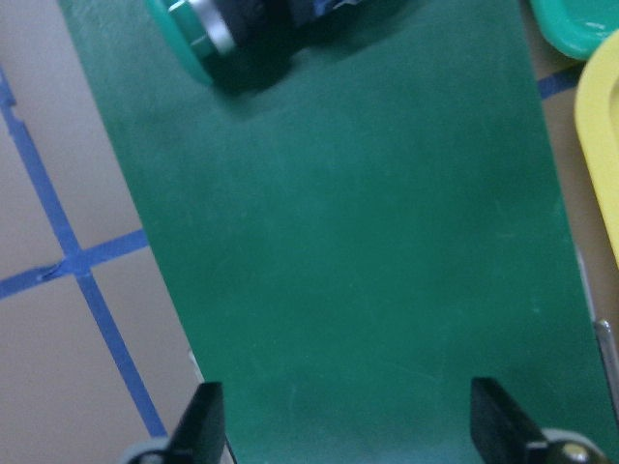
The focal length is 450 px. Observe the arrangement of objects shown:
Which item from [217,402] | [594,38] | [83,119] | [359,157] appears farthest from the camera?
[83,119]

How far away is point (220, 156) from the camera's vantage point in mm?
163

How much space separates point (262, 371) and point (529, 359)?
0.102 m

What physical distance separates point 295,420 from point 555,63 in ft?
0.660

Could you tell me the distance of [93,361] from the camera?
0.260 m

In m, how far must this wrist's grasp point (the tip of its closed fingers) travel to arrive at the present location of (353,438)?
0.031

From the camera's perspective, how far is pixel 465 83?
0.154 metres

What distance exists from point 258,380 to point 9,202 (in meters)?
0.178

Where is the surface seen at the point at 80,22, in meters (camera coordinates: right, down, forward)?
(-0.081, -0.073, 0.157)

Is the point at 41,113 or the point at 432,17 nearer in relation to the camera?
the point at 432,17

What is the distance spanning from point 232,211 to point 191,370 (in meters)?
0.132

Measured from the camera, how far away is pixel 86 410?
10.47 inches

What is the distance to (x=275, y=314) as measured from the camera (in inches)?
6.79

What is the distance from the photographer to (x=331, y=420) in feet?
0.585

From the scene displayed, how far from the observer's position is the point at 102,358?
25.9 centimetres

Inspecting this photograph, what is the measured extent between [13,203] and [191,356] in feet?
0.493

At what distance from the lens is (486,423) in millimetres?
133

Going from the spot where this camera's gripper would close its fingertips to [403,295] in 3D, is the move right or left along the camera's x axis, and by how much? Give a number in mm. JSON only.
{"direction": "right", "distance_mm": 23}

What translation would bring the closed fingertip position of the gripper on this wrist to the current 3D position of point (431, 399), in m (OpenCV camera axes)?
(0.035, 0.007, 0.014)

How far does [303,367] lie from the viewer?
175 millimetres

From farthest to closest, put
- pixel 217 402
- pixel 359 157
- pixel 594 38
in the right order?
pixel 594 38, pixel 359 157, pixel 217 402

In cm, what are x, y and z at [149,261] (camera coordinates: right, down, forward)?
(-8.9, 1.6, 24.8)

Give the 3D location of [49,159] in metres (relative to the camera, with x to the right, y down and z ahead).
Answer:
(-0.140, -0.039, 0.241)

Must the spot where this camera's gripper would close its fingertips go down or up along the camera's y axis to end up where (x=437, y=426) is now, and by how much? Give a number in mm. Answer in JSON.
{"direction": "down", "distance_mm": 19}

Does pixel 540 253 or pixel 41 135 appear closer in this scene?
pixel 540 253

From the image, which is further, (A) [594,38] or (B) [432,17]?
(A) [594,38]

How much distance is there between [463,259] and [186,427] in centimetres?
10.8
